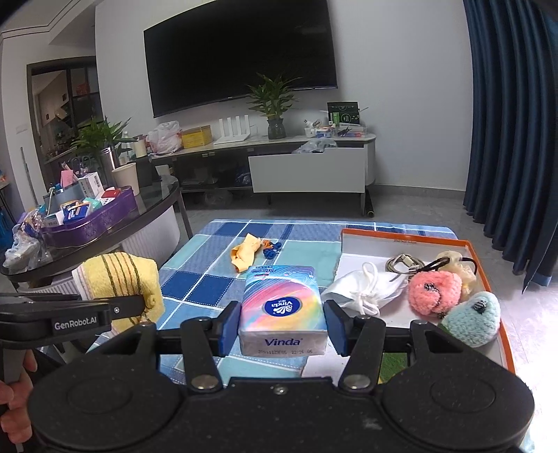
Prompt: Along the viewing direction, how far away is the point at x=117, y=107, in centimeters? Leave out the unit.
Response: 166.3

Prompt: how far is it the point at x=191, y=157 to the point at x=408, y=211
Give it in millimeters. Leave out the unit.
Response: 1318

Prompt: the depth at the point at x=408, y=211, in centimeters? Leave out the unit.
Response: 135.6

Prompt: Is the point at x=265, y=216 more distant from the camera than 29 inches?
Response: Yes.

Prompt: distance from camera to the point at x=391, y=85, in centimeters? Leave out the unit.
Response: 121.1

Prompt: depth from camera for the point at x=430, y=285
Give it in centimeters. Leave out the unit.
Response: 27.6

